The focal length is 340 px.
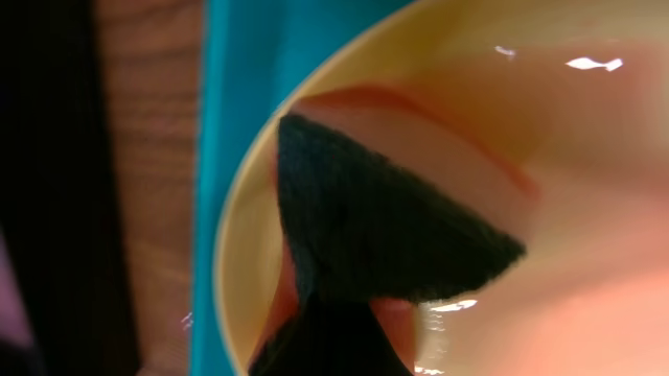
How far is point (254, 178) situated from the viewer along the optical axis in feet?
0.342

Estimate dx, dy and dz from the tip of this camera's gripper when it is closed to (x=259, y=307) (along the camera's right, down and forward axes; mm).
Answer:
(-27, 9, 27)

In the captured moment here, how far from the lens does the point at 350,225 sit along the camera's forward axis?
0.271 feet

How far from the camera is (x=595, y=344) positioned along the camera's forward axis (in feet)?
0.314

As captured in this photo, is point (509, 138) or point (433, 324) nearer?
point (509, 138)

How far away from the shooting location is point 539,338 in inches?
3.93

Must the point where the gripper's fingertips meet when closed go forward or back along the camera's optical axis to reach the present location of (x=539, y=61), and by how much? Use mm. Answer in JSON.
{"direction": "back", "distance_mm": 19}

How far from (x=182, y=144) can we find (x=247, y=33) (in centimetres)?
5.1

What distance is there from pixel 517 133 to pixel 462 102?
1.5cm

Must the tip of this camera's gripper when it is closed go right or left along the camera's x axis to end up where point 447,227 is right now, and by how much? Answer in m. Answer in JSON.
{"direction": "right", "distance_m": 0.028}

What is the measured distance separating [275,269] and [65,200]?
7.5cm

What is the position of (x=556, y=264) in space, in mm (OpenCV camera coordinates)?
(59, 20, 90)

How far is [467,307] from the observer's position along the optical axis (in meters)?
0.103

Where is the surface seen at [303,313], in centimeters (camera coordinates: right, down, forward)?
(-0.7, 2.9, 7.8)

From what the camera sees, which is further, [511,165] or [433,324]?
[433,324]

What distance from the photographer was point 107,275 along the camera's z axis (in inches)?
5.44

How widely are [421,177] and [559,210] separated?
0.120 feet

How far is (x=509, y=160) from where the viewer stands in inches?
3.34

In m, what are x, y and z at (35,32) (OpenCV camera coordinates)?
(-0.085, -0.044, 0.095)

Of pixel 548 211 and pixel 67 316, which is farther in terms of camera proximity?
pixel 67 316

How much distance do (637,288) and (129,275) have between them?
0.599ft

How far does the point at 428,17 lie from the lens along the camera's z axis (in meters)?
0.078

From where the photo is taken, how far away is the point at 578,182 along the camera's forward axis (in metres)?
0.082

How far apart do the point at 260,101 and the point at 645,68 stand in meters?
0.090

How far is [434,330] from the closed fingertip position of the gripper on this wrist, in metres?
0.039
